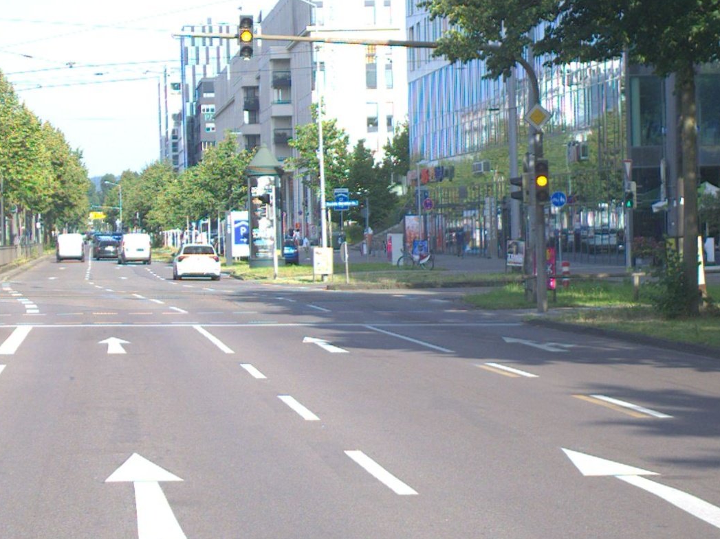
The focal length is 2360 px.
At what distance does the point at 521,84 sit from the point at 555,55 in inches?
33.7

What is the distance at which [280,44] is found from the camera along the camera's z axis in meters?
45.5

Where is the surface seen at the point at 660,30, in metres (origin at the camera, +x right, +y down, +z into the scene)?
(4.85, -3.85, 38.31)

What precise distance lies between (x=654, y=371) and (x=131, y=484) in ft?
50.3

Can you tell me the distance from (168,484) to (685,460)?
404cm

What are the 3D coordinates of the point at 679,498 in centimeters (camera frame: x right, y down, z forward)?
(193, 137, 1426)

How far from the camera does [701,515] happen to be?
13468mm

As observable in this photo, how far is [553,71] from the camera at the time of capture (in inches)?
1537

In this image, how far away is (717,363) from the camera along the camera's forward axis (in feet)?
101

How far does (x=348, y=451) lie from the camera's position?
17993 millimetres

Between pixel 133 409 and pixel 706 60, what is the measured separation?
60.8 ft

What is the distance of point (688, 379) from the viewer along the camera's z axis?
28091mm

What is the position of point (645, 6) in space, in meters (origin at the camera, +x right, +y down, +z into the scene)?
(4.45, -4.08, 36.99)

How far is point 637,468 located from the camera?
16591mm

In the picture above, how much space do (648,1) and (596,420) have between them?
17.0m

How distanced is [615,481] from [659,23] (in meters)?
23.5

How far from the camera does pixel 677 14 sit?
127 ft

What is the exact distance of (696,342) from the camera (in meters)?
33.5
